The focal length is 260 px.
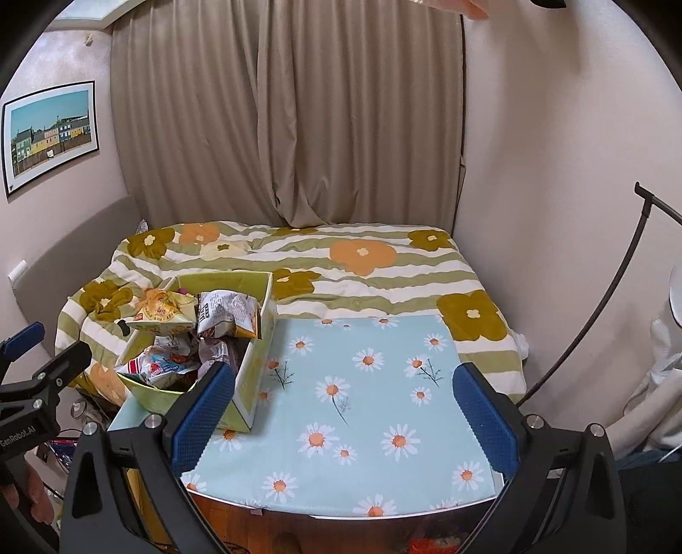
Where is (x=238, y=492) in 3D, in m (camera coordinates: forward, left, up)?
(0.270, 0.149, -0.293)

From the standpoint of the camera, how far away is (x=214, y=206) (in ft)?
4.778

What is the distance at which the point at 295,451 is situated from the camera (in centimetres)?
34.4

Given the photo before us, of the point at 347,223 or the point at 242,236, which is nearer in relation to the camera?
the point at 242,236

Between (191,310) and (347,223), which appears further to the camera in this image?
(347,223)

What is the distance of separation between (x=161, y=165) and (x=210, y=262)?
33.64 inches

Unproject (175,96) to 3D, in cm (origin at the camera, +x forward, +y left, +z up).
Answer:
(99.0, 99.9, 115.5)

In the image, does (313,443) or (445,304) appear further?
(445,304)

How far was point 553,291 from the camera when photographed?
675mm

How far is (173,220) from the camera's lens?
1.450 m

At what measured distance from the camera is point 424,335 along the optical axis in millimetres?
546

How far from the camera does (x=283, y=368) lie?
48.3 cm

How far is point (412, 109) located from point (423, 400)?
1457 mm

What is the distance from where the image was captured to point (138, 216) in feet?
4.256

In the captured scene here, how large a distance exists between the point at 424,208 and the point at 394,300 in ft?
2.741

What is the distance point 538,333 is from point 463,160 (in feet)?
3.454

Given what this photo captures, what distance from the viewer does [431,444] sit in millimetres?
344
